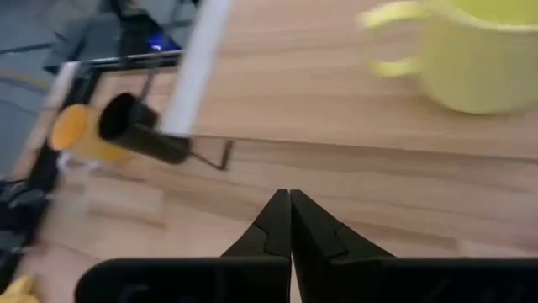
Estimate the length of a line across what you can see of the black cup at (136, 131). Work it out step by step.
Real span ≈ 13.7 cm
Edges: (105, 107), (177, 163)
Span in the image = √((177 − 105)² + (163 − 107)²) = 91 px
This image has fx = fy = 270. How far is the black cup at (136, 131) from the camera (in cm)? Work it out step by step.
Depth = focal length × real span / span in the image = 270 × 13.7 / 91 = 40.6 cm
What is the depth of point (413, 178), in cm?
33.2
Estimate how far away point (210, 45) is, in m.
0.323
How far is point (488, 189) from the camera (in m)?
0.298
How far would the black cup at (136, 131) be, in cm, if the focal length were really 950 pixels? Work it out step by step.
Depth = focal length × real span / span in the image = 950 × 13.7 / 91 = 143.0 cm
